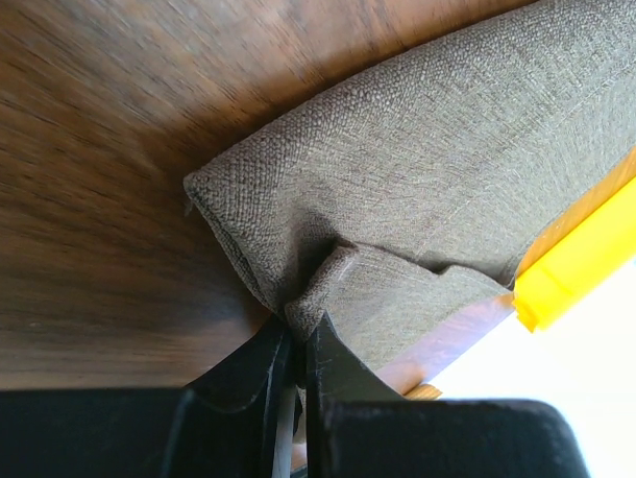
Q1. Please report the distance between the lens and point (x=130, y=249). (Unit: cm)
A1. 9.7 cm

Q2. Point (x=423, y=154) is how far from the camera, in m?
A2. 0.120 m

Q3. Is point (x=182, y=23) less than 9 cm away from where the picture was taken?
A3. Yes

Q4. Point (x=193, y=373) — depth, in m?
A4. 0.163 m

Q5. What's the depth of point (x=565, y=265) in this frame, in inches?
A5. 17.4 in

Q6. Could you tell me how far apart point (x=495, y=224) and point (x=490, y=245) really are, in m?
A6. 0.024 m

